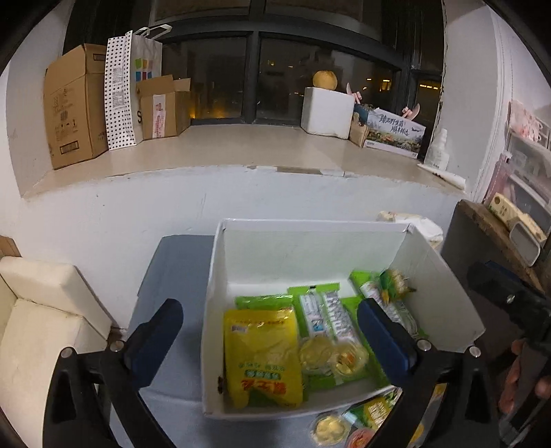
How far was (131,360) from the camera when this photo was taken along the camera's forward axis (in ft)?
0.177

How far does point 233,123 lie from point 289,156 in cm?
48.0

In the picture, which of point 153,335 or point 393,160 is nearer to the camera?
point 153,335

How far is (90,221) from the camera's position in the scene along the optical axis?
0.366m

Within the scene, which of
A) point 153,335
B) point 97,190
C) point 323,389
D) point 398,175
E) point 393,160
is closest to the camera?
point 153,335

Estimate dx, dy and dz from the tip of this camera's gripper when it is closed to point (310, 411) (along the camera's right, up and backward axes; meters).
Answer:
(0.024, -0.071, 0.034)

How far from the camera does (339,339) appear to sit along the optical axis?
22.6 cm

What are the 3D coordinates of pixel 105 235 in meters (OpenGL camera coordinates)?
(-0.400, 0.007, -0.397)

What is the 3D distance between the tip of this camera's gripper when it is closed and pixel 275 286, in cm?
18.2

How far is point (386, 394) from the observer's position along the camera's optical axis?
0.160 m

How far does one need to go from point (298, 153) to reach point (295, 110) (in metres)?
0.475

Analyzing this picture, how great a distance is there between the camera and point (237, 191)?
388mm

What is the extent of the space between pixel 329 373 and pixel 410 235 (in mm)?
232

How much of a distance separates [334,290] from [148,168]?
400 millimetres

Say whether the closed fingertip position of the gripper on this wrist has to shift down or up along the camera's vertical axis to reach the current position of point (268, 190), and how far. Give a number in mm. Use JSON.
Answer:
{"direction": "up", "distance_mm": 126}

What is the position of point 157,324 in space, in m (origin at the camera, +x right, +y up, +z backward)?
(-0.050, -0.037, -0.077)

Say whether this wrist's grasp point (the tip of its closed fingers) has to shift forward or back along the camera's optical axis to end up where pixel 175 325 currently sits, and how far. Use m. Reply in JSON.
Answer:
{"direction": "back", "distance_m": 0.039}

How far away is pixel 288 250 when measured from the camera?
11.21 inches

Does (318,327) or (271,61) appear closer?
(318,327)

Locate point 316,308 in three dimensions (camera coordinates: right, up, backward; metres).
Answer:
(0.058, -0.090, -0.260)

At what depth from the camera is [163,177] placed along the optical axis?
346 mm

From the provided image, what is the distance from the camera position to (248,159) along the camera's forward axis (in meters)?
0.396

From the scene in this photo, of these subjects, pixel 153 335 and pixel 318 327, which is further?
pixel 318 327

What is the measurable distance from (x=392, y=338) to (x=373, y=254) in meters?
0.263

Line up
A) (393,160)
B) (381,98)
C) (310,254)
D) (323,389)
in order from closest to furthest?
(323,389) → (310,254) → (393,160) → (381,98)

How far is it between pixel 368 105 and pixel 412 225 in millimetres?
549

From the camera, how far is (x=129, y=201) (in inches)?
14.14
